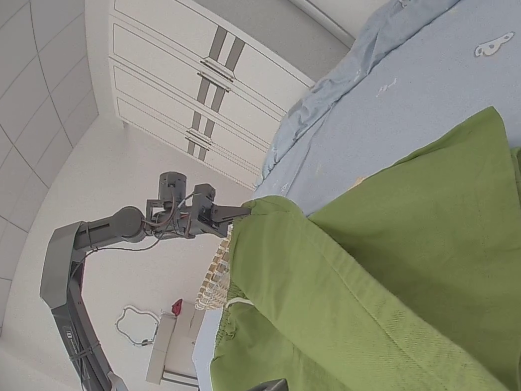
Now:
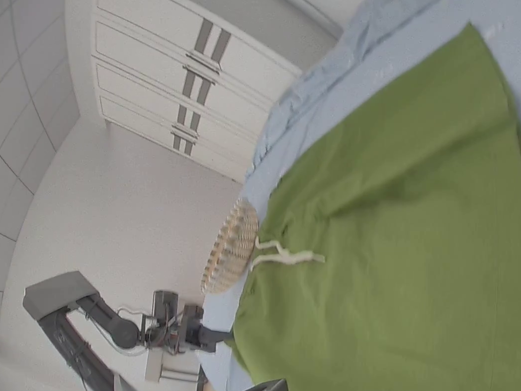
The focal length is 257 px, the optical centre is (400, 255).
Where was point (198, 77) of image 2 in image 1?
[213, 85]
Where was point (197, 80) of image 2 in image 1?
[211, 87]
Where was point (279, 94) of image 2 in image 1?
[291, 105]
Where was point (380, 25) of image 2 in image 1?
[388, 36]
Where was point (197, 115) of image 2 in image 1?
[211, 122]
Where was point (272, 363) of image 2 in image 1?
out of view
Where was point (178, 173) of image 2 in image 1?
[192, 178]
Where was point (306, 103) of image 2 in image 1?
[314, 116]
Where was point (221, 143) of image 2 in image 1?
[234, 151]
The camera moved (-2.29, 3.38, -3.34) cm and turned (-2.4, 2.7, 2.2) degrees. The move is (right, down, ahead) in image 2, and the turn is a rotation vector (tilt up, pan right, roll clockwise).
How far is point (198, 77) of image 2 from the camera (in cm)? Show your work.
Match in image 1: (213, 85)
Lens distortion: too large to triangulate
Depth ≈ 113.4 cm
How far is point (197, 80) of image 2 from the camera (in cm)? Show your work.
Match in image 1: (211, 87)
Lens distortion: too large to triangulate
Depth ≈ 115.1 cm
